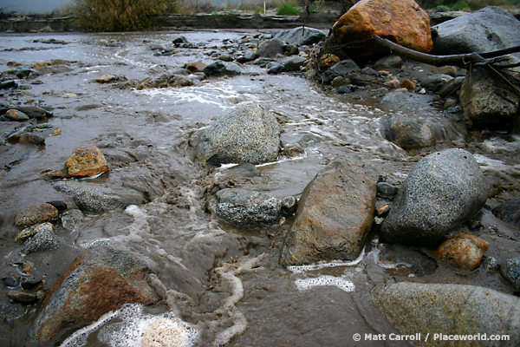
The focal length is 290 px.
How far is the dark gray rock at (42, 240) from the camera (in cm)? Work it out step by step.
Edges: (21, 249), (59, 242)
Physical span ≈ 32.3 cm
Apparent span = √((59 − 21)² + (249 − 242)²) = 39 px
Distance = focal length × physical span ÷ apparent span = 290 × 32.3 ÷ 39 = 240.2 cm
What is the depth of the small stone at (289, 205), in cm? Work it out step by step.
Edges: (289, 195), (289, 216)
Physical span ≈ 21.0 cm
Apparent span = 216 − 195 = 21 px
Distance = focal length × physical span ÷ apparent span = 290 × 21.0 ÷ 21 = 290.0 cm
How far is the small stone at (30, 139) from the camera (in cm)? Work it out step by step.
Edges: (19, 137), (45, 140)
Physical span ≈ 37.5 cm
Apparent span = √((45 − 19)² + (140 − 137)²) = 26 px
Distance = focal length × physical span ÷ apparent span = 290 × 37.5 ÷ 26 = 418.3 cm
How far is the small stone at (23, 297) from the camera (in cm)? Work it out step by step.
Edges: (6, 293), (36, 299)
Physical span ≈ 20.7 cm
Apparent span = √((36 − 6)² + (299 − 293)²) = 31 px
Distance = focal length × physical span ÷ apparent span = 290 × 20.7 ÷ 31 = 193.6 cm
